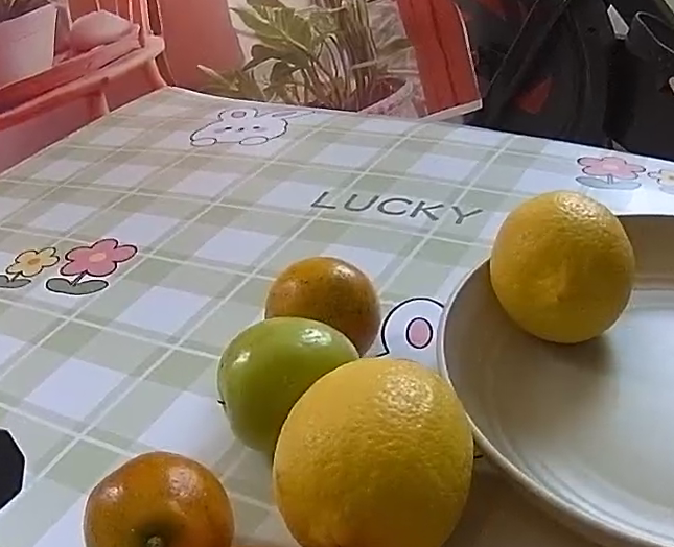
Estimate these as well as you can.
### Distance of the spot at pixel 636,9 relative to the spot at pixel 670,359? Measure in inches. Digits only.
35.7

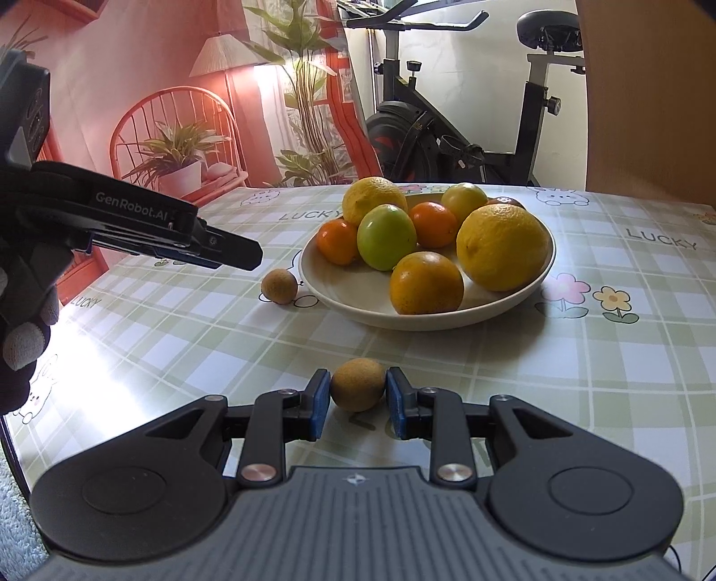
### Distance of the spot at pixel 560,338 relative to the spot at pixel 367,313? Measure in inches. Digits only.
4.4

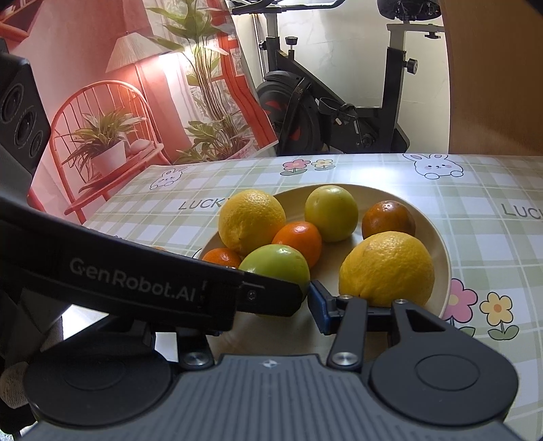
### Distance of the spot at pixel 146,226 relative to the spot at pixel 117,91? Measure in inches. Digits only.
26.1

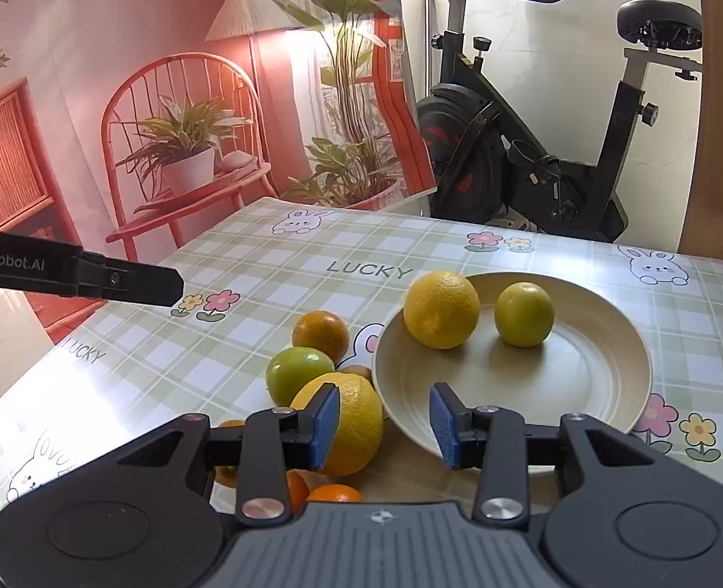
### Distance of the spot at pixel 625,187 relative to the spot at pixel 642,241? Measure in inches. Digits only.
6.9

